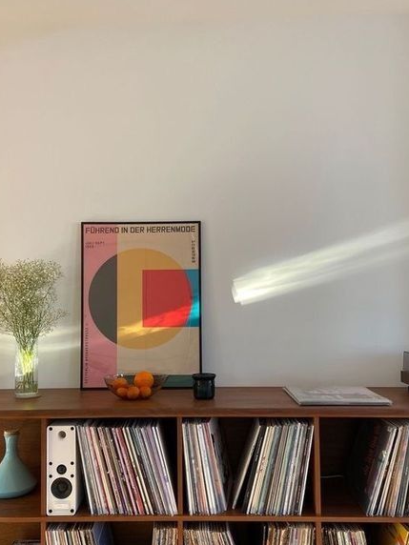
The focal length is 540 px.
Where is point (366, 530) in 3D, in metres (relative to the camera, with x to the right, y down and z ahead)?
(0.58, 0.93, 1.94)

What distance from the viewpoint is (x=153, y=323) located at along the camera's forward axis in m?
2.08

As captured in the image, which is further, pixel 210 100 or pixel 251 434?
pixel 210 100

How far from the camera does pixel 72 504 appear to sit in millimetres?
1676

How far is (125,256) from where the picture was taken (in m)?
2.11

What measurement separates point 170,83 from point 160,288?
805mm

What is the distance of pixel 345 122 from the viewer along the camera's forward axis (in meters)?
2.16

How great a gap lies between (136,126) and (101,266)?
57 cm

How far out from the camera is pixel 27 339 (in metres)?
1.93

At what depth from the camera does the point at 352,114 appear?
2.17 meters

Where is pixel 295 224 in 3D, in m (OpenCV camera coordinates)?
(0.35, -0.19, 2.13)

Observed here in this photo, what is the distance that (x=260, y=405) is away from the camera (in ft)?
5.62

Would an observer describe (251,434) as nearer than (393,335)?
Yes

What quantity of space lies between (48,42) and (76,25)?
0.13 meters

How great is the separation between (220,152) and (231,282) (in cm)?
51

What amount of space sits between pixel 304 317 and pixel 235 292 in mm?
286

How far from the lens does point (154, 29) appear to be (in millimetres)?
2170

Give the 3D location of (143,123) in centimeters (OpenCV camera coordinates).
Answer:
(-24, -58, 215)

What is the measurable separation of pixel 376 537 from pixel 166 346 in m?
1.00

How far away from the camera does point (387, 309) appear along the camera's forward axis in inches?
83.4
